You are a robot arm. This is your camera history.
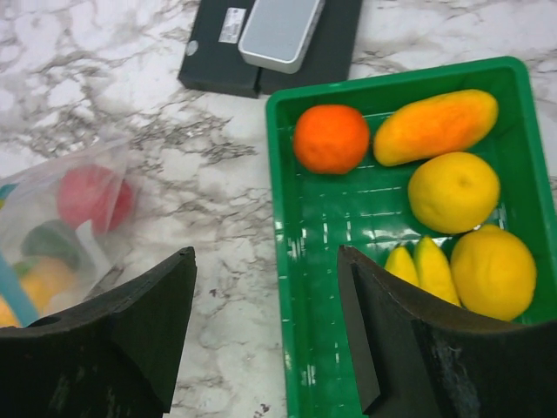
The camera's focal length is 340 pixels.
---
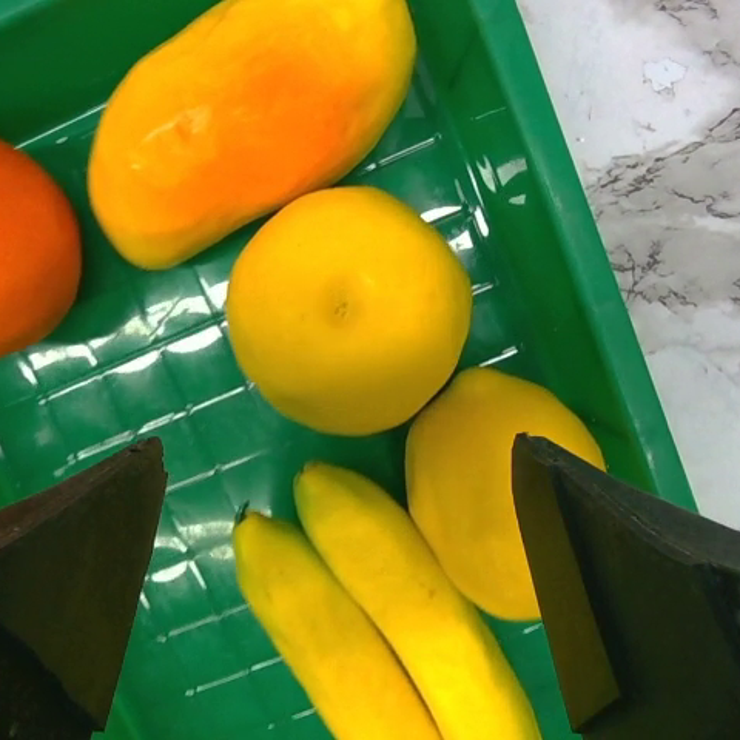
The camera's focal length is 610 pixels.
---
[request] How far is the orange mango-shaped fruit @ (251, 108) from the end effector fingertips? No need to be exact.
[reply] Around 10 centimetres.
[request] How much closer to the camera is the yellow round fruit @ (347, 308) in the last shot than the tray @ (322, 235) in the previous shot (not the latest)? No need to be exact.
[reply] 22 centimetres.
